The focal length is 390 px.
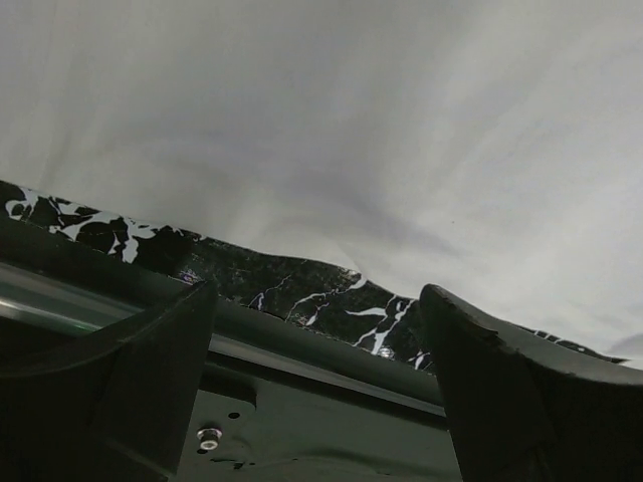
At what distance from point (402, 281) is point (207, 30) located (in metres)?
0.137

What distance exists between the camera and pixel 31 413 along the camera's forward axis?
56mm

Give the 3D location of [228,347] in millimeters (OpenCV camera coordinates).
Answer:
(-49, 54, 204)

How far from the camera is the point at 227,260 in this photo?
0.172 metres

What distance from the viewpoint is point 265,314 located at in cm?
19.4

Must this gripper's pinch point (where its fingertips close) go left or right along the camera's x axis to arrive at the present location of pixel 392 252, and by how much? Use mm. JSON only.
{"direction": "right", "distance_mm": 34}

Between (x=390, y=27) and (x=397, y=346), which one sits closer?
(x=390, y=27)

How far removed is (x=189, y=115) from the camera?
135 millimetres

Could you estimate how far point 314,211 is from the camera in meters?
0.165

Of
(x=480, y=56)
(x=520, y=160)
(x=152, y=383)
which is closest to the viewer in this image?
(x=152, y=383)

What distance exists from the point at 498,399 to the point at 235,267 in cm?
11.9

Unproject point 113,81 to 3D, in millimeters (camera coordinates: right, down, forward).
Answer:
(-68, -53, 125)

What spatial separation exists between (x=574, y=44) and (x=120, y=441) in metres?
0.186

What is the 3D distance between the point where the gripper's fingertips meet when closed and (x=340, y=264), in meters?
0.037

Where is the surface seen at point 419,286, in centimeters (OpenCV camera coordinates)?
(4.9, 2.1, 20.0)

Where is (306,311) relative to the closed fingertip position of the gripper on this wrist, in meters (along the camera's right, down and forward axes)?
(-0.006, 0.014, 0.048)

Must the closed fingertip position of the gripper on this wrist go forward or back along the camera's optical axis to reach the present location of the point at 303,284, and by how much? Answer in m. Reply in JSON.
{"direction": "forward", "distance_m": 0.038}

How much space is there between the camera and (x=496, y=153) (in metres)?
0.164

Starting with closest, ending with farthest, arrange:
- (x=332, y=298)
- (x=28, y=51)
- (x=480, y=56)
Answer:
(x=28, y=51), (x=480, y=56), (x=332, y=298)

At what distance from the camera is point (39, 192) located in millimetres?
141

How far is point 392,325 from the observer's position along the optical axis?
214mm

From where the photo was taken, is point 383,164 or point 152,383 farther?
point 383,164

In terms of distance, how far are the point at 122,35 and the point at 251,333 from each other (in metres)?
0.138

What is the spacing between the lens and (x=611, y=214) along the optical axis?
19.3 centimetres

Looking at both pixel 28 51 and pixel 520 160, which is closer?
pixel 28 51

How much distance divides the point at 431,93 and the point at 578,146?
7.5 centimetres

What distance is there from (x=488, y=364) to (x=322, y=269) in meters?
0.100
